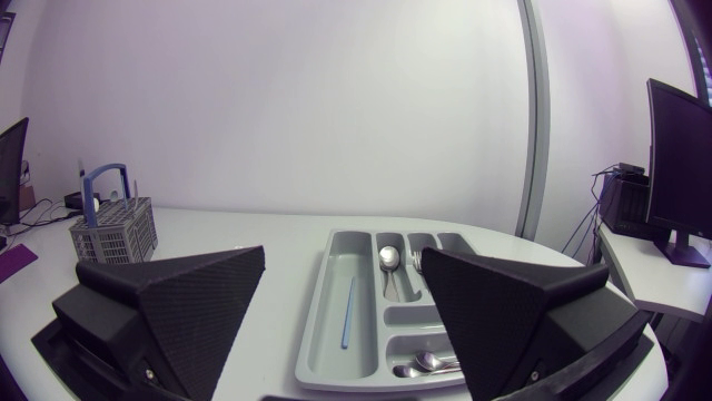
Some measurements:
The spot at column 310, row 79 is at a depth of seventy-three centimetres.
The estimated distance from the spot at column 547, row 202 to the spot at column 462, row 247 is seventy centimetres.
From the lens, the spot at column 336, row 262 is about fifty centimetres away.
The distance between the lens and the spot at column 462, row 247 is forty-seven centimetres.
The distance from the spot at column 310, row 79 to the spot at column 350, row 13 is twenty-seven centimetres.
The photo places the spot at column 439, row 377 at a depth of nineteen centimetres.
